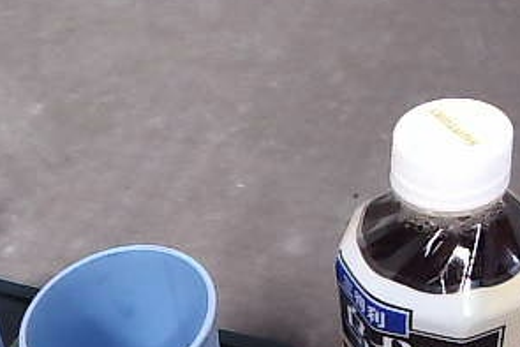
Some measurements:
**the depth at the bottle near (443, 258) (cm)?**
Approx. 20.8 cm.

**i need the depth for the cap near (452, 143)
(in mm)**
Approx. 201 mm.

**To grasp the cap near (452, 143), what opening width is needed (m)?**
Approx. 0.028 m.

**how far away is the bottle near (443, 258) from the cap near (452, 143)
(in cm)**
Approx. 3.0 cm.

